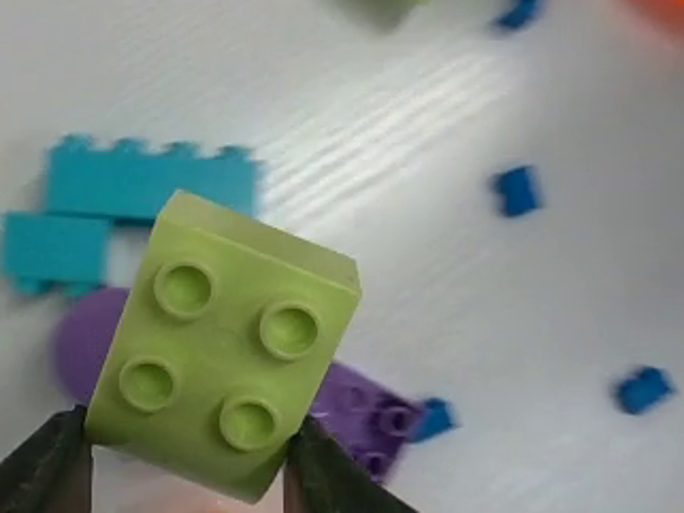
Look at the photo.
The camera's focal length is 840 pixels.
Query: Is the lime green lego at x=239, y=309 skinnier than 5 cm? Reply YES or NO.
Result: YES
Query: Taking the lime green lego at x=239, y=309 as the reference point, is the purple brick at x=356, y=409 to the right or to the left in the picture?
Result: right
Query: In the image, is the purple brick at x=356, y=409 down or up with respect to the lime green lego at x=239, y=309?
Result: down
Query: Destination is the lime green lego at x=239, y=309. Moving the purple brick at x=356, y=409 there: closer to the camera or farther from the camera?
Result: closer
